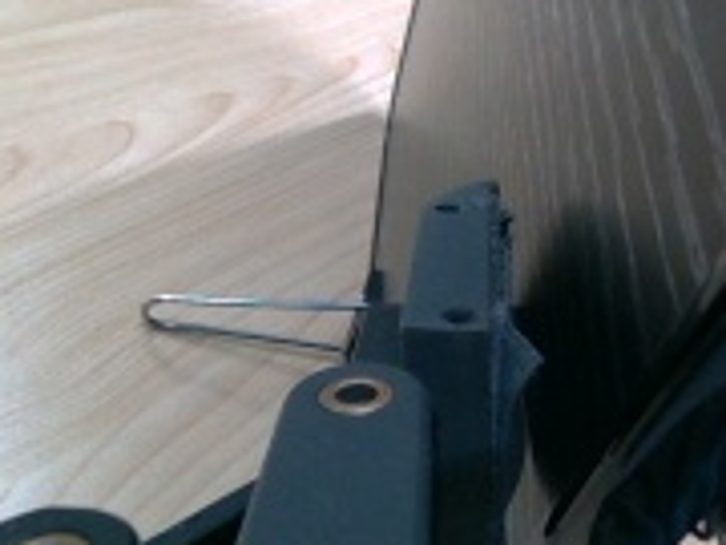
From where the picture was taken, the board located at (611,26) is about 9 cm away.
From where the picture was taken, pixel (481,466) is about 9 cm away.
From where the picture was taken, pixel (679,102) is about 7 cm away.
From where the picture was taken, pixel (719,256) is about 6 cm away.
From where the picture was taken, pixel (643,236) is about 7 cm away.
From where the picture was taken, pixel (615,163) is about 8 cm away.
